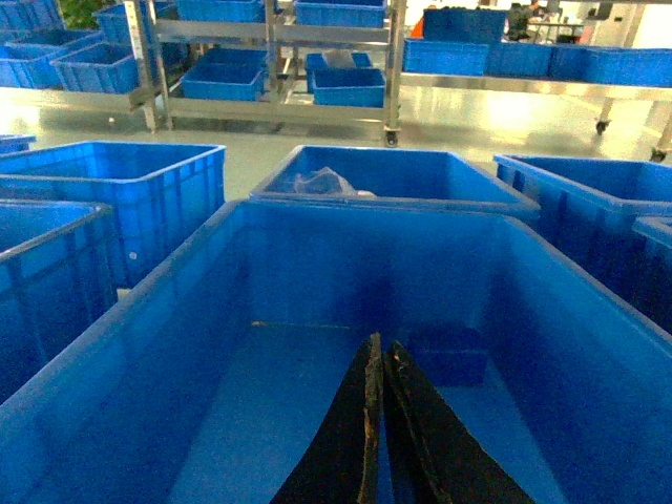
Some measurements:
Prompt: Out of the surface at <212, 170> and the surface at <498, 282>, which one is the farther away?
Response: the surface at <212, 170>

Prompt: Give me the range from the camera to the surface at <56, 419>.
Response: approximately 17.5 cm

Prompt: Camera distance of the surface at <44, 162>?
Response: approximately 79.9 cm

